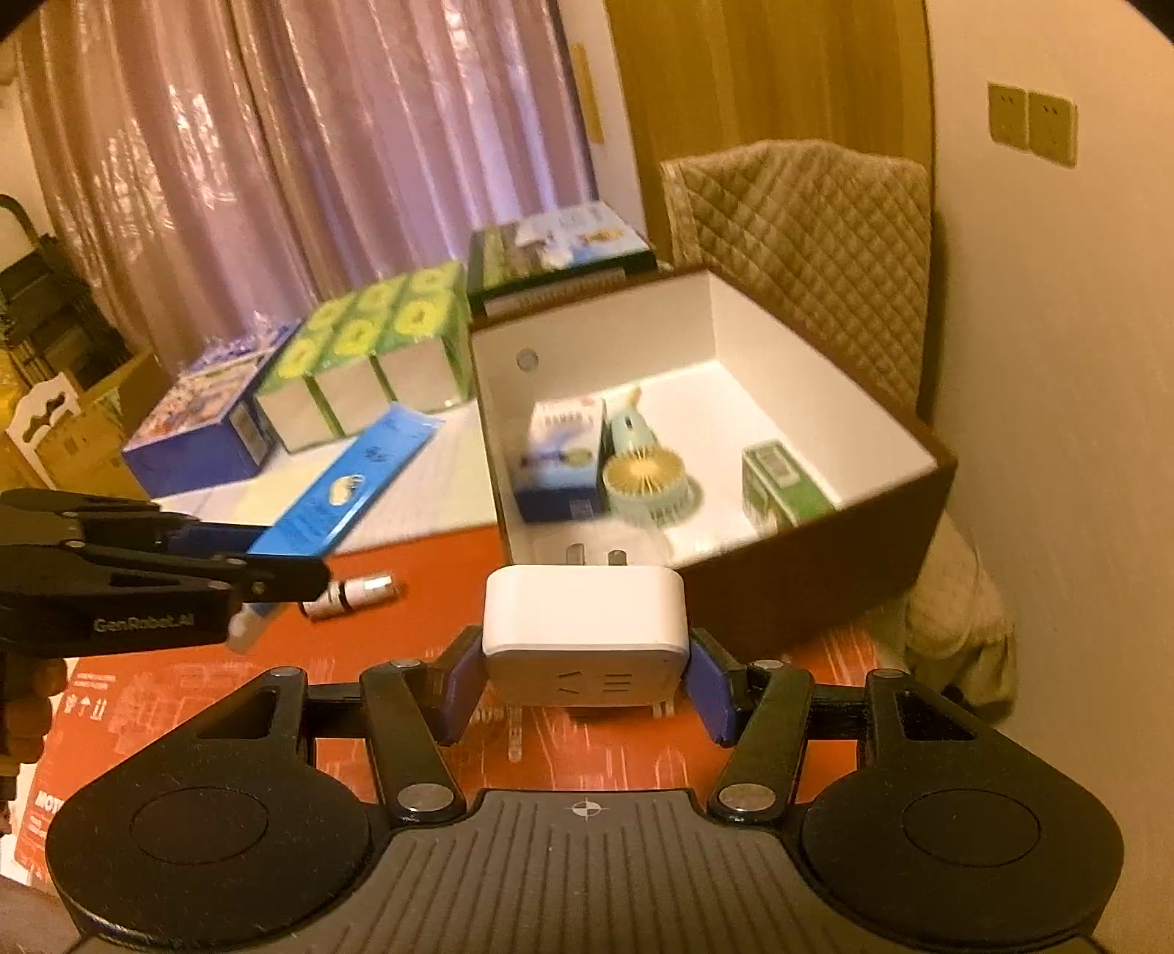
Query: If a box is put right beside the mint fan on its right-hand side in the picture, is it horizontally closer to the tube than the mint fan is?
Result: no
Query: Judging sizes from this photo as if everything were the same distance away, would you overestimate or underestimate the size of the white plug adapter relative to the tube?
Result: overestimate
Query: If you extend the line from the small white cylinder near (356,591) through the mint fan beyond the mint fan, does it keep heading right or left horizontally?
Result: right
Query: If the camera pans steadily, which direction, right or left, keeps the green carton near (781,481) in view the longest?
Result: right
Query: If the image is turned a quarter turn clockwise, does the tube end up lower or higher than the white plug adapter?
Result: higher
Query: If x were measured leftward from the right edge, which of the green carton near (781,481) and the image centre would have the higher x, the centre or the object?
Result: the centre
